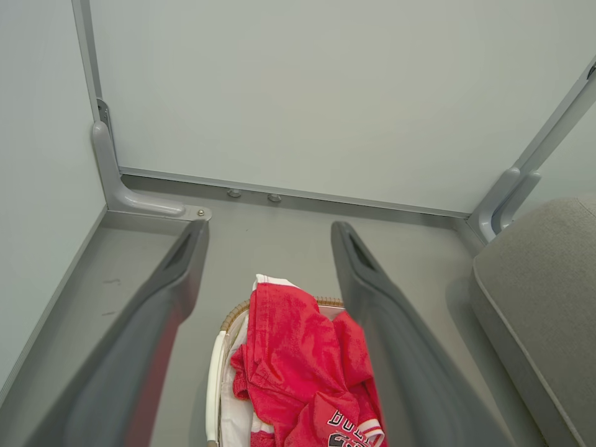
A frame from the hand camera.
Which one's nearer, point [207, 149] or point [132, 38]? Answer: Point [132, 38].
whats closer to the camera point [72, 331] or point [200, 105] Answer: Point [72, 331].
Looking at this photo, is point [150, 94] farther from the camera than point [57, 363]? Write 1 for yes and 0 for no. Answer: 1
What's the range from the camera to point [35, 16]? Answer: Around 281 mm.
